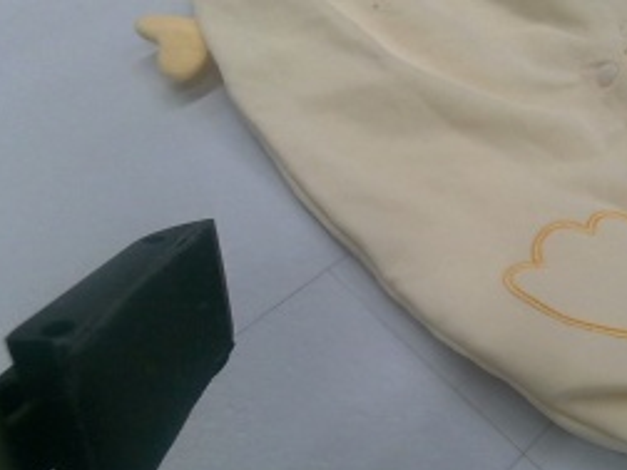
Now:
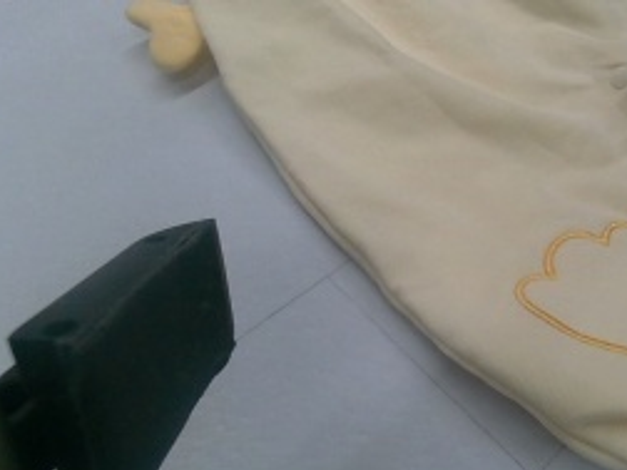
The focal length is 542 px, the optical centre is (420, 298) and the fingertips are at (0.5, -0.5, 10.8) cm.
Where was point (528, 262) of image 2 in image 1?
[517, 251]
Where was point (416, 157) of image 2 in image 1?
[410, 156]
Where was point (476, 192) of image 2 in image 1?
[467, 187]
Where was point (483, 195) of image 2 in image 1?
[474, 189]
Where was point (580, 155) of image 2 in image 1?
[567, 150]
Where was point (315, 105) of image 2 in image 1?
[314, 109]
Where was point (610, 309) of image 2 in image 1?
[594, 293]
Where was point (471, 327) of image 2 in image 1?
[462, 312]
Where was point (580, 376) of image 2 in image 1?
[564, 355]
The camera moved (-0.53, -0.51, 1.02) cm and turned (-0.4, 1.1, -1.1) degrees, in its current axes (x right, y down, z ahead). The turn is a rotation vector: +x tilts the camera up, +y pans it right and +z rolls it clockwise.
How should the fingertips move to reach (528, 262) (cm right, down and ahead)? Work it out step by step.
Match in image 1: (517, 251)
Lens distortion: small
Without the rotation = (517, 251) rotated by (0.4, -1.1, 1.1) degrees = (507, 249)
Parallax in x = 507 - 528 = -21 px
Pixels from centre = 507 - 420 = 87 px
Depth = (focal length * move right - pixels from centre * move ahead) / parallax = (542 * (-0.53) - 87 * 1.02) / (-21) = (-287.26 - 88.74) / (-21) = -376 / (-21) = 17.9 cm
Right of the camera = (x - centre x) * depth / focal length = (528 - 420) * 17.9 / 542 = 3.6 cm
Down from the camera = (y - centre y) * depth / focal length = (262 - 298) * 17.9 / 542 = -1.2 cm
From the fingertips = (right, down, depth) - fingertips = (3.6, -1.2, 17.9) - (0.5, -0.5, 10.8) = (3.1, -0.7, 7.1) cm
Between the fingers? no
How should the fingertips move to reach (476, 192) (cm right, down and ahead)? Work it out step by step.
Match in image 1: (467, 187)
Lens distortion: small
Without the rotation = (467, 187) rotated by (0.4, -1.1, 1.1) degrees = (459, 184)
Parallax in x = 459 - 476 = -17 px
Pixels from centre = 459 - 420 = 39 px
Depth = (focal length * move right - pixels from centre * move ahead) / parallax = (542 * (-0.53) - 39 * 1.02) / (-17) = (-287.26 - 39.78) / (-17) = -327.04 / (-17) = 19.2 cm
Right of the camera = (x - centre x) * depth / focal length = (476 - 420) * 19.2 / 542 = 2.0 cm
Down from the camera = (y - centre y) * depth / focal length = (192 - 298) * 19.2 / 542 = -3.8 cm
From the fingertips = (right, down, depth) - fingertips = (2.0, -3.8, 19.2) - (0.5, -0.5, 10.8) = (1.5, -3.3, 8.4) cm
Between the fingers? no
